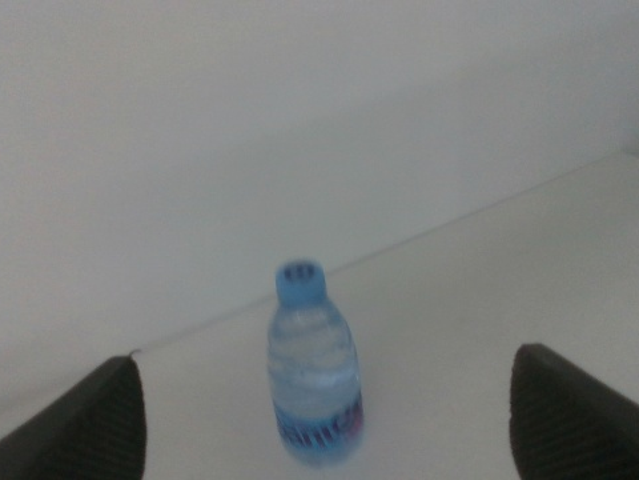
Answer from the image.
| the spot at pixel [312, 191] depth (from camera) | 57.8 cm |
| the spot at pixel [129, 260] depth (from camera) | 52.2 cm |
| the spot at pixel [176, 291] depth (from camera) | 56.1 cm |
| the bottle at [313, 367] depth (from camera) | 38.1 cm |
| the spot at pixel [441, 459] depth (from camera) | 44.0 cm |
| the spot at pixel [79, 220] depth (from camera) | 48.2 cm |
